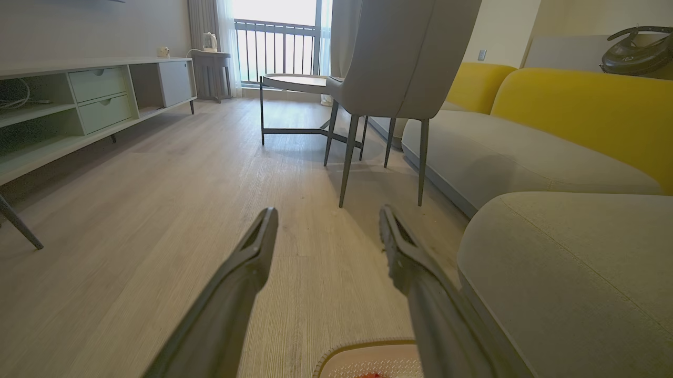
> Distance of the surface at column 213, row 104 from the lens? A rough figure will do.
295 cm
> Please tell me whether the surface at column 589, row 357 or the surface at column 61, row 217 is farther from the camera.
The surface at column 61, row 217
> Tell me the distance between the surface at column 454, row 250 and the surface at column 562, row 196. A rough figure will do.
42 cm
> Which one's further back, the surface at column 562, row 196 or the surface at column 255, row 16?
The surface at column 255, row 16
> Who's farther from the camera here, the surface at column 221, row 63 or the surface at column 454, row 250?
The surface at column 221, row 63
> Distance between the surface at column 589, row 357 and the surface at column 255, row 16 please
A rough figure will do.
409 cm
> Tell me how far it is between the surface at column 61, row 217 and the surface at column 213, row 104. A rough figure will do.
228 cm
